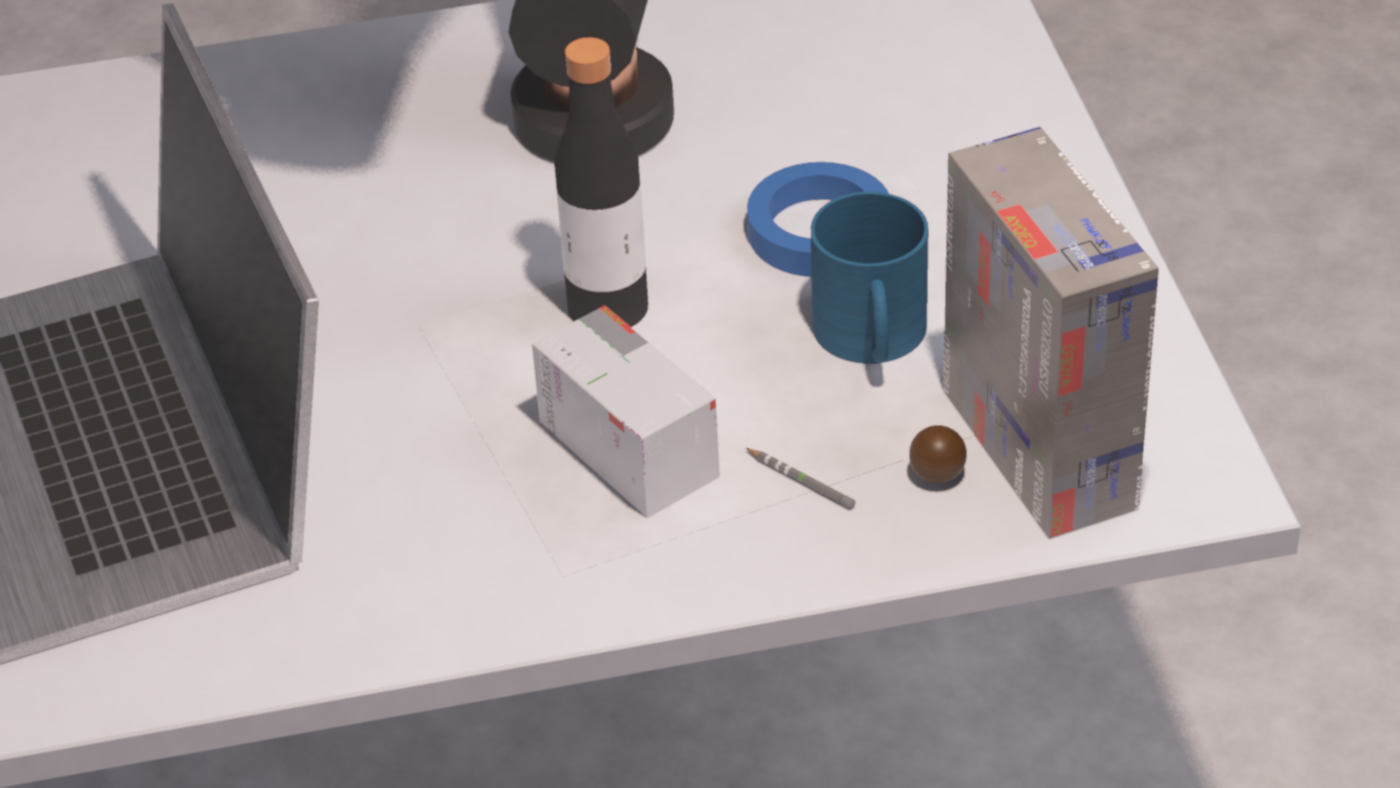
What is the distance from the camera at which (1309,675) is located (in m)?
2.706

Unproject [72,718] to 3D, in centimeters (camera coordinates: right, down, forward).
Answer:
(-40.3, 20.8, 187.4)

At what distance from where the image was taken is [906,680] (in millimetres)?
2722

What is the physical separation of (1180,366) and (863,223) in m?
0.249

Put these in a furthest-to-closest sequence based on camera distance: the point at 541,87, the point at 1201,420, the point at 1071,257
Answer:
the point at 541,87, the point at 1201,420, the point at 1071,257

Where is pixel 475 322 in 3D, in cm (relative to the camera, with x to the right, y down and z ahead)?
(-16.5, -5.3, 214.6)

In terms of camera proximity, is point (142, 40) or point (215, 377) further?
point (142, 40)

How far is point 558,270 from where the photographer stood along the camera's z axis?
2187 mm

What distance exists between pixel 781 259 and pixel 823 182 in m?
0.090

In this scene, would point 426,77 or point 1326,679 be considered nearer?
point 426,77

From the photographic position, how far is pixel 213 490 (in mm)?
2007

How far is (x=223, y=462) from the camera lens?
6.655 ft

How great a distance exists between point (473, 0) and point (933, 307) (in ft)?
5.130

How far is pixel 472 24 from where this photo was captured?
242.8 centimetres

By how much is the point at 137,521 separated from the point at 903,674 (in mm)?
953

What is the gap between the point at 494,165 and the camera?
7.497 feet

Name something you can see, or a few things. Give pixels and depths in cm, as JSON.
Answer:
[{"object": "box", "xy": [626, 410], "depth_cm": 195.8}, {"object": "laptop", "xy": [159, 399], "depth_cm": 207.8}]

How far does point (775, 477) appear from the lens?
201.1cm
